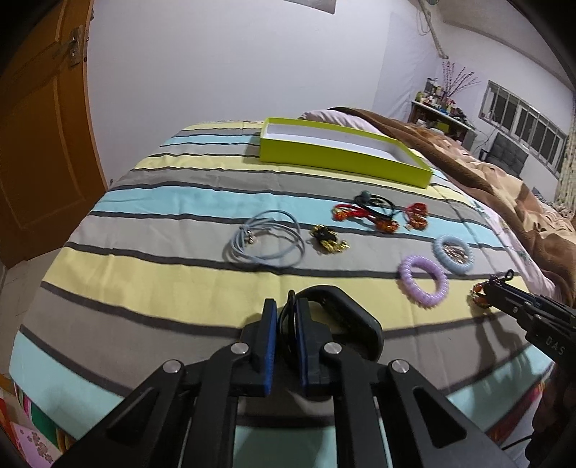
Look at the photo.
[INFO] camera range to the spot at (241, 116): 1149 mm
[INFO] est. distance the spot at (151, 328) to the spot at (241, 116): 1348 mm
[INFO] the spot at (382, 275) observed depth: 166 mm
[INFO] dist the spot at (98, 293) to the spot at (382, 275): 223 mm
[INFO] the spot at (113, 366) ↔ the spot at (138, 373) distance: 19 mm
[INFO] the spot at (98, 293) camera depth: 118 mm
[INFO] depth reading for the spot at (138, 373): 89 mm
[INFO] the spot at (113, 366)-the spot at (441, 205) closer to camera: the spot at (113, 366)
